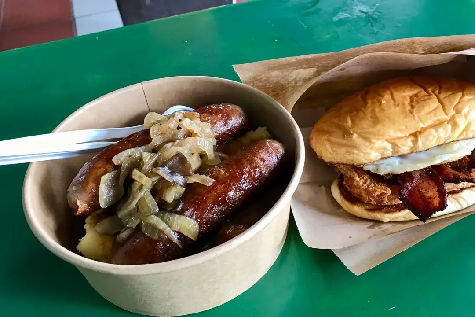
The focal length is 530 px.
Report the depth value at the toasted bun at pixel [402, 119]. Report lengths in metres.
0.369 metres

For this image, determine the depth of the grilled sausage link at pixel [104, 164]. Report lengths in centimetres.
30.0 centimetres

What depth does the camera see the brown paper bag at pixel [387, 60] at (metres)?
0.377 metres

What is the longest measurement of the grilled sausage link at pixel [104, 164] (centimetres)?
11.3 centimetres

